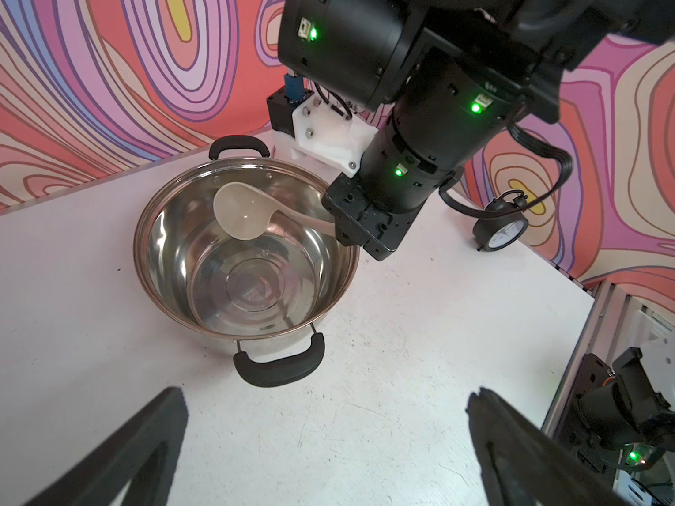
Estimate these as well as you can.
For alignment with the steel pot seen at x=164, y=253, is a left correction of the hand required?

Yes

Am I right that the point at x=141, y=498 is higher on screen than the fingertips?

No.

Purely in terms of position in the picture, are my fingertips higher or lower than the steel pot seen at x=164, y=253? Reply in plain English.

In the picture, the fingertips appear lower than the steel pot seen at x=164, y=253.

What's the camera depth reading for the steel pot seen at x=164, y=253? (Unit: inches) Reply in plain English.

Close to 14 inches.

